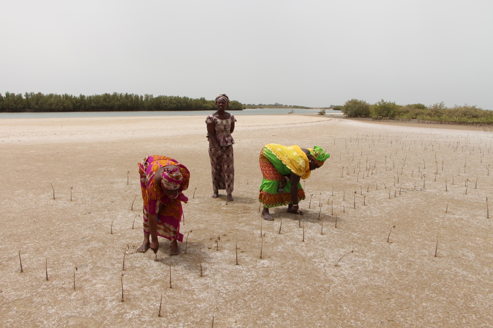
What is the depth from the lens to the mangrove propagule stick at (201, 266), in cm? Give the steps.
Edges: (199, 254), (201, 276)
Actual size across the line of sight ≈ 28.7 cm
Apparent size = √((201 - 199)² + (276 - 254)²) = 22 px
Focal length ≈ 350 px
Distance from the camera = focal length × actual size / apparent size = 350 × 28.7 / 22 = 456.6 cm
